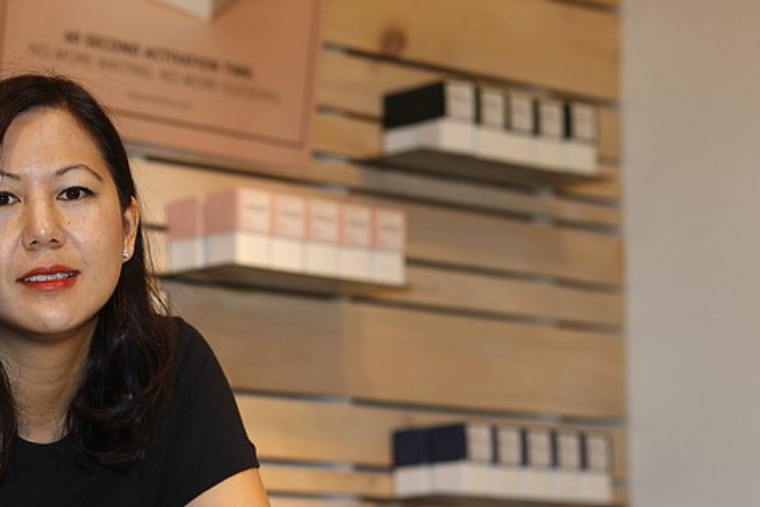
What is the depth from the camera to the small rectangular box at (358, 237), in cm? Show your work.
Edge pixels: (356, 204), (355, 280)
Physical size parallel to the image plane ≈ 17.0 cm
Apparent size = √((356 - 355)² + (280 - 204)²) = 76 px
Focal length ≈ 1760 px
Distance from the camera = focal length · physical size / apparent size = 1760 · 17.0 / 76 = 393.7 cm
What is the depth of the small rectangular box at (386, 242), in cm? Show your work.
Edge pixels: (387, 208), (387, 285)
Physical size parallel to the image plane ≈ 17.4 cm
Apparent size = 285 - 208 = 77 px
Distance from the camera = focal length · physical size / apparent size = 1760 · 17.4 / 77 = 397.7 cm
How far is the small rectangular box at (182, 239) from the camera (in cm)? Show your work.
Edge pixels: (184, 197), (185, 271)
Physical size parallel to the image plane ≈ 16.3 cm
Apparent size = √((185 - 184)² + (271 - 197)²) = 74 px
Distance from the camera = focal length · physical size / apparent size = 1760 · 16.3 / 74 = 387.7 cm
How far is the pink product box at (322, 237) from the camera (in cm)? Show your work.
Edge pixels: (322, 200), (321, 275)
Physical size parallel to the image plane ≈ 16.6 cm
Apparent size = √((322 - 321)² + (275 - 200)²) = 75 px
Distance from the camera = focal length · physical size / apparent size = 1760 · 16.6 / 75 = 389.5 cm
